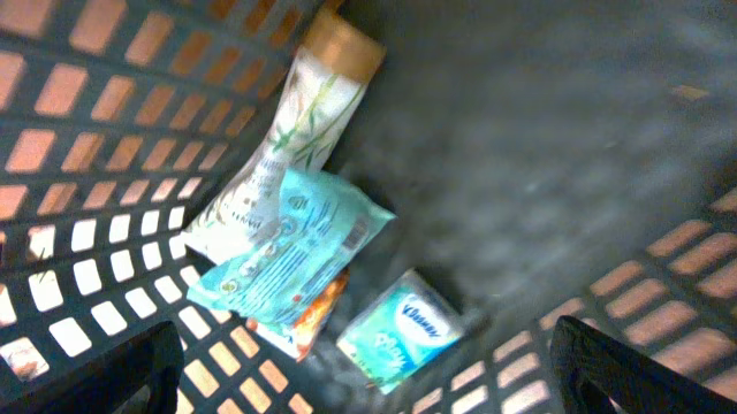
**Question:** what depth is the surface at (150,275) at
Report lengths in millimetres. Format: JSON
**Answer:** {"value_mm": 288}

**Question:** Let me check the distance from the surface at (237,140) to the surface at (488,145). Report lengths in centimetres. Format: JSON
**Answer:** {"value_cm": 18}

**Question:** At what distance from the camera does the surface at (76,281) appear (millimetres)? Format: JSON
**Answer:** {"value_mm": 244}

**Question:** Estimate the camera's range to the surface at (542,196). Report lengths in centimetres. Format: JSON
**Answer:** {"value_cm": 24}

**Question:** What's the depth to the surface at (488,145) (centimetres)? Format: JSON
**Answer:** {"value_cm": 26}

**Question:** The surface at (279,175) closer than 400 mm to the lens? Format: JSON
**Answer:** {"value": true}

